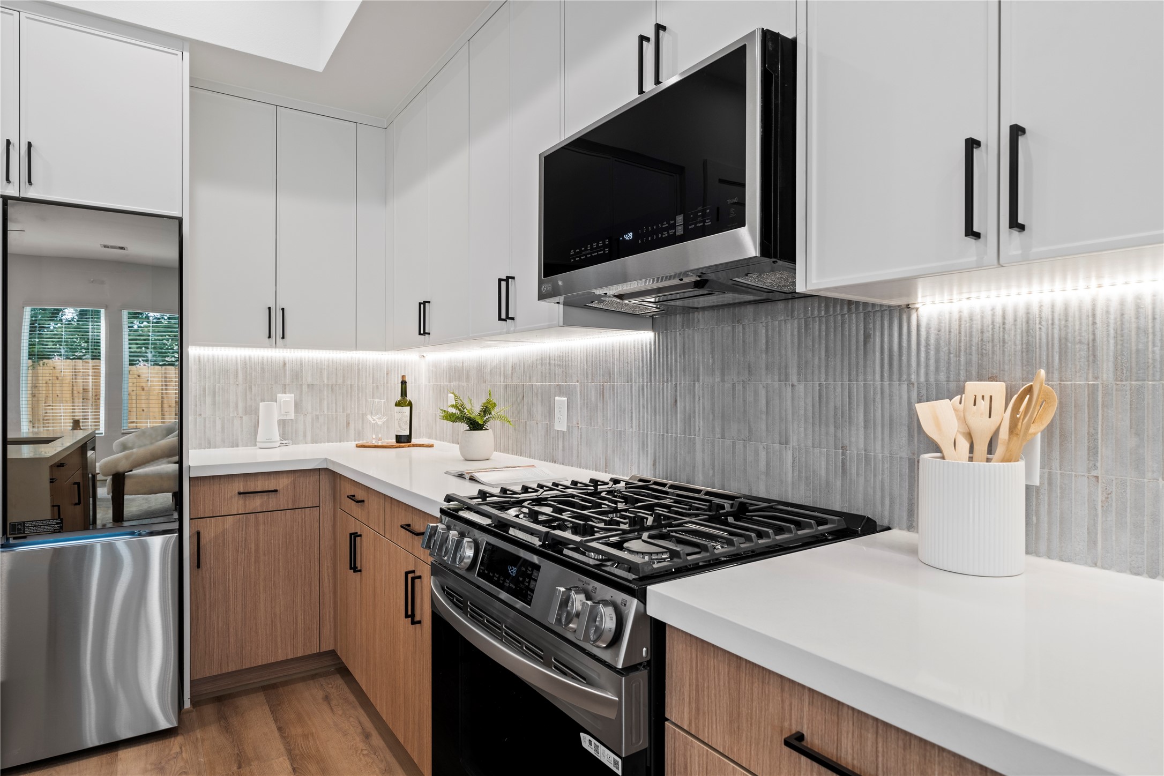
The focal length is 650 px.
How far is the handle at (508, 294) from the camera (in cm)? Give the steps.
Opposite edges: (510, 275), (510, 320)
Actual span: about 13.9 cm
Span in the image = 320 - 275 = 45 px
Distance = focal length * actual span / span in the image = 650 * 13.9 / 45 = 200.8 cm
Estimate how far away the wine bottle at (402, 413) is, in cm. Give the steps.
Opposite edges: (403, 374), (402, 443)
Actual span: about 33.0 cm
Span in the image = sqrt((403 - 402)^2 + (443 - 374)^2) = 69 px
Distance = focal length * actual span / span in the image = 650 * 33.0 / 69 = 310.9 cm
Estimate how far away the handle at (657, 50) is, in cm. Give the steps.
Opposite edges: (660, 23), (660, 84)
Actual span: about 13.2 cm
Span in the image = 84 - 23 = 61 px
Distance = focal length * actual span / span in the image = 650 * 13.2 / 61 = 140.7 cm
